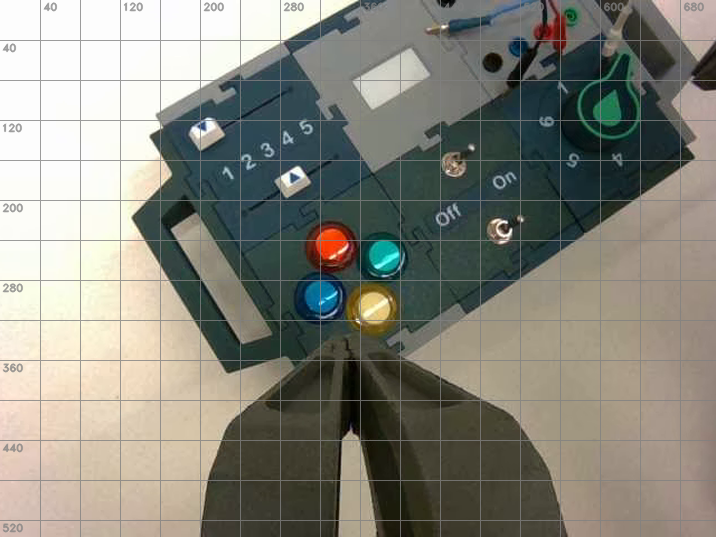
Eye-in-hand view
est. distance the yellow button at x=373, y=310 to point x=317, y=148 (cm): 11
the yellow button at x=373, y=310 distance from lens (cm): 30
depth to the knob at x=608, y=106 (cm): 33
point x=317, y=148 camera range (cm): 32
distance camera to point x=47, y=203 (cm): 37
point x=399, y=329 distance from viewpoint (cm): 31
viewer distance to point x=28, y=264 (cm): 36
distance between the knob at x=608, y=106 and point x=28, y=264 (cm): 43
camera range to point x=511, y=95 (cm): 34
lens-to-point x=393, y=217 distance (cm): 32
